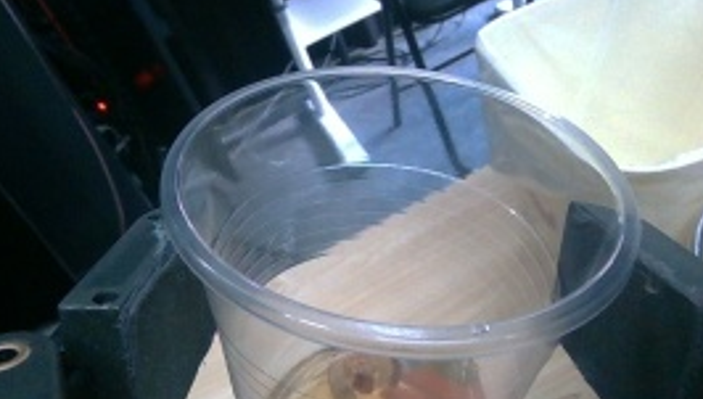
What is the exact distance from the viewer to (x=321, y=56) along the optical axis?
2097 mm

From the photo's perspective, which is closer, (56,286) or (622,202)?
(622,202)

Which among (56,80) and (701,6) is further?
(56,80)

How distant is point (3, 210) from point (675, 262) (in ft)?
4.407

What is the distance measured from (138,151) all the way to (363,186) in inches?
64.51

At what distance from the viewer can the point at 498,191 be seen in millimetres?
124

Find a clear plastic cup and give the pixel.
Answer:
(395, 302)

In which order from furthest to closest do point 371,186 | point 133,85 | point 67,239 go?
point 133,85, point 67,239, point 371,186

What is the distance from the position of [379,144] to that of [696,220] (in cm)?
13.1

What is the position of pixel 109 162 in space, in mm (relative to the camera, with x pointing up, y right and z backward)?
(80, -524, -1228)

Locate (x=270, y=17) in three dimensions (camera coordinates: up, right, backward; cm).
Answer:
(62.8, -28.0, -199.5)

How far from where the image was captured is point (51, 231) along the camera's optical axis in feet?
3.980

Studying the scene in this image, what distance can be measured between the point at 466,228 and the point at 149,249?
7.6 centimetres

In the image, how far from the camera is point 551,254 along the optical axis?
0.355 feet

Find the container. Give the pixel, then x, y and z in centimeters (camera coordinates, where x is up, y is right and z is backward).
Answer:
[701,77], at (6.2, 18.0, -30.2)

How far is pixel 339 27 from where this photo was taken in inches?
72.74

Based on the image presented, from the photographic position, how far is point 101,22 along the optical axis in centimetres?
184.3

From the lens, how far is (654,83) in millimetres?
313

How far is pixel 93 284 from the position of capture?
76 mm
